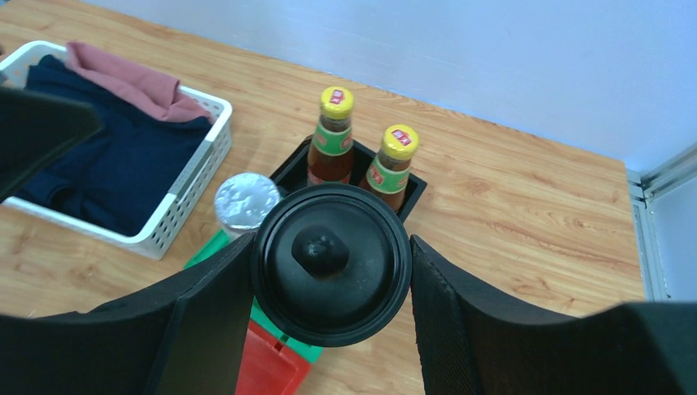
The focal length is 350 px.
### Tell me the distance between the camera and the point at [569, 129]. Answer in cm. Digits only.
57.2

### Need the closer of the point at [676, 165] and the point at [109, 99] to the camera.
point at [109, 99]

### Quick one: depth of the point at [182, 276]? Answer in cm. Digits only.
9.8

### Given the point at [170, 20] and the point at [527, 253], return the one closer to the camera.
point at [527, 253]

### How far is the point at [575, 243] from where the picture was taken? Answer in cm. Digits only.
50.3

